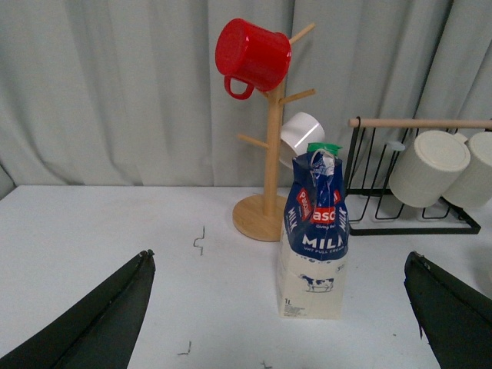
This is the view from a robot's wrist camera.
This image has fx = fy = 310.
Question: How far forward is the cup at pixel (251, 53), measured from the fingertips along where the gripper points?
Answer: ~11.6 in

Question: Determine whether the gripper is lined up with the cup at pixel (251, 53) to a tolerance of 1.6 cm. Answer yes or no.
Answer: no

